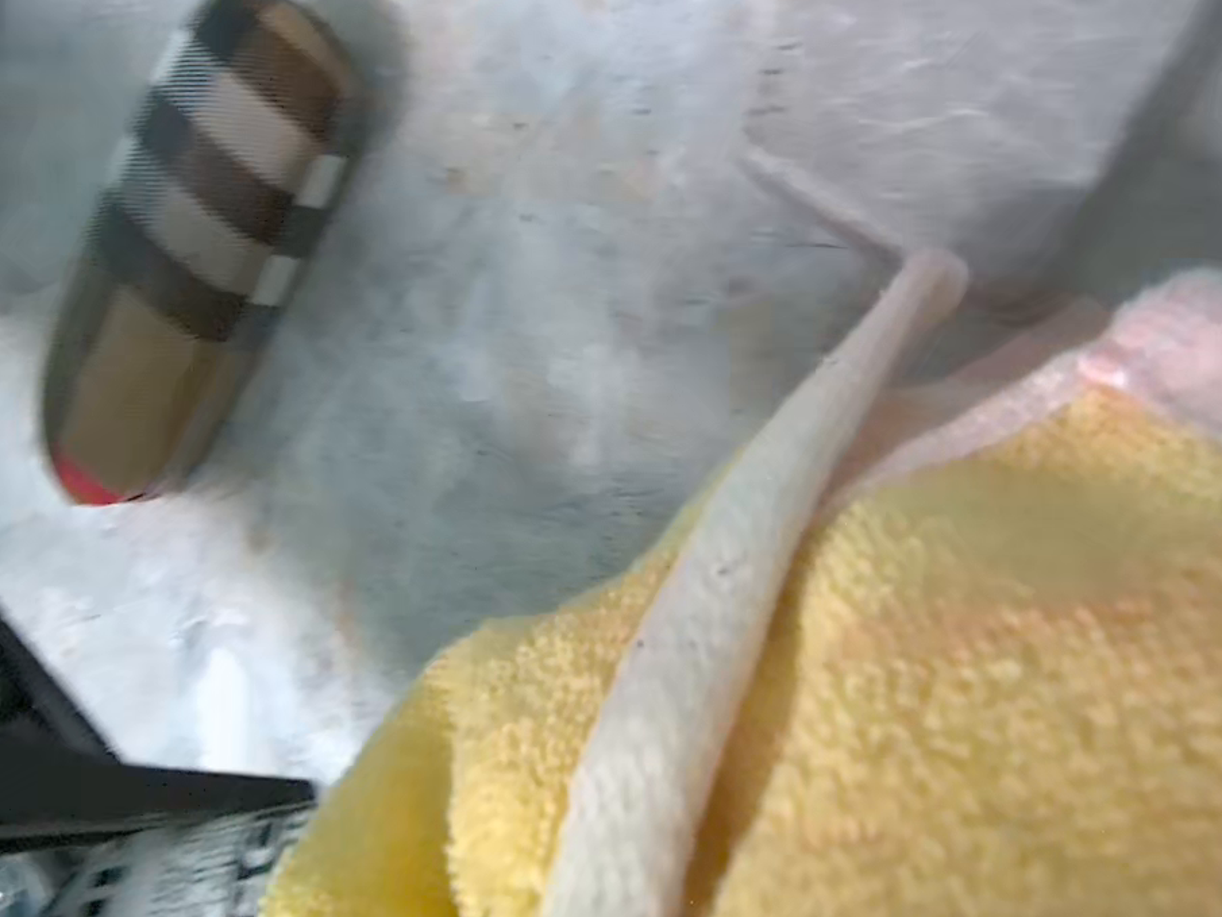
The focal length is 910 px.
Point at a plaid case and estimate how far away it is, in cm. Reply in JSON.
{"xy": [236, 157], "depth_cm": 25.7}
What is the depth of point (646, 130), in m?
0.23
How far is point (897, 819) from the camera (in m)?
0.08
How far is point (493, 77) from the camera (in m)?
0.26
